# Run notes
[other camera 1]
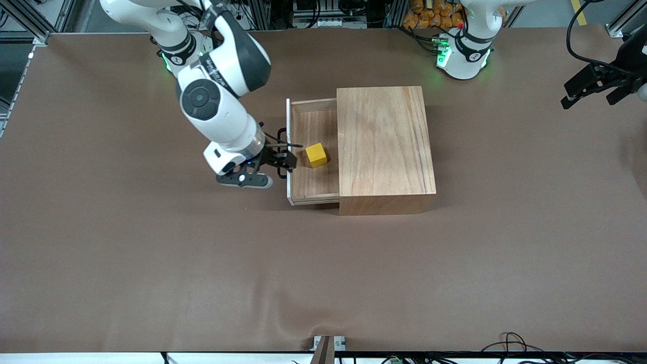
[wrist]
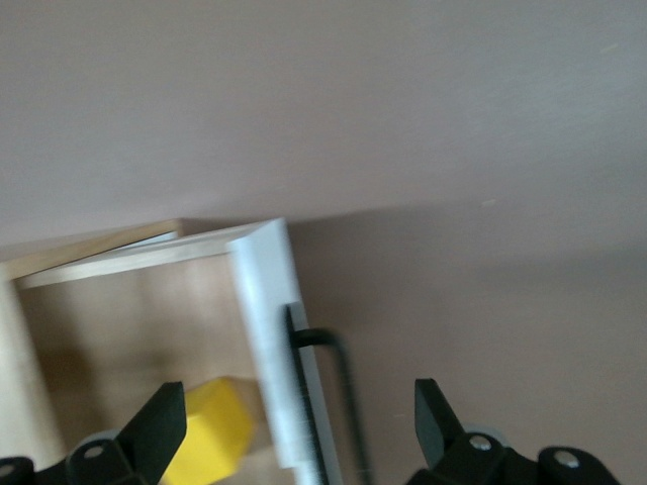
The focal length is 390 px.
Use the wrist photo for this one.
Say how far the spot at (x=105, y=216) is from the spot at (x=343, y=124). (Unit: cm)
~27.6 centimeters
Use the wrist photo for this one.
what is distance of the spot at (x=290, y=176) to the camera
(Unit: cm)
The depth is 38.6 centimeters.
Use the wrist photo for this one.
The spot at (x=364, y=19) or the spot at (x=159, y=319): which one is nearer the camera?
It looks like the spot at (x=159, y=319) is nearer.
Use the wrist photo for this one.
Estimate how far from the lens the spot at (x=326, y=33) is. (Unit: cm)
Estimated at 35.5 centimeters.
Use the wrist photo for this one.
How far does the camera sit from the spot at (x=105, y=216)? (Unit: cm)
Close to 42.5 centimeters.
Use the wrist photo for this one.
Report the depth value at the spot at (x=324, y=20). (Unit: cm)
35.3 centimeters.
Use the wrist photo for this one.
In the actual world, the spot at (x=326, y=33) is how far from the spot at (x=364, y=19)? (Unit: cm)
Best guess: 3.5 centimeters.
